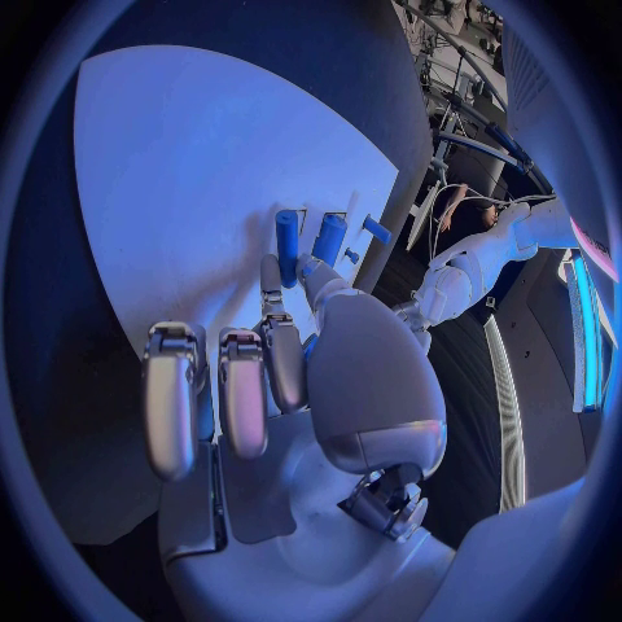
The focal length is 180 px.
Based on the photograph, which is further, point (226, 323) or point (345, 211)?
point (345, 211)

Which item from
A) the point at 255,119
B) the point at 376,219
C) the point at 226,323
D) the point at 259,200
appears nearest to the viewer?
the point at 255,119

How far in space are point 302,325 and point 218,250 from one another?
7.83 inches

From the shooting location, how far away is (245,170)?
0.088m

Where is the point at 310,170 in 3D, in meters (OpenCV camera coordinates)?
(0.003, -0.090, 0.125)

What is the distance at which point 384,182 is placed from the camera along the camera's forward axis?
0.785 feet

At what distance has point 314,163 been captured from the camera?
123 millimetres

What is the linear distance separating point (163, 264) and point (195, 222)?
0.026 metres

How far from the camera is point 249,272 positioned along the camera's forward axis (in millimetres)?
134

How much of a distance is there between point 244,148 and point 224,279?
7.1 cm

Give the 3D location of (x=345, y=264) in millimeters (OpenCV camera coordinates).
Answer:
(63, -59, 279)

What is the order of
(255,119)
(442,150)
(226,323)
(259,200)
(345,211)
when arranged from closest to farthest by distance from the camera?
(255,119), (259,200), (226,323), (345,211), (442,150)

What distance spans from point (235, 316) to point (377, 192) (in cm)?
24.8

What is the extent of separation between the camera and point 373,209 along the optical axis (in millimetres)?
256

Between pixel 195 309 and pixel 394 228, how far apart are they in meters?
0.565

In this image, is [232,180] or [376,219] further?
[376,219]

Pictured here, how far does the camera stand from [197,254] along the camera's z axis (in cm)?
9.2

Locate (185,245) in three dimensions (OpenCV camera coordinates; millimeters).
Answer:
(-68, -29, 83)

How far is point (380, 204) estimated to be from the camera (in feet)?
0.875

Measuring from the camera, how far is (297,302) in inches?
9.01

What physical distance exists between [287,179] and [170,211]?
80 mm

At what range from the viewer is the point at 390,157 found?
218mm
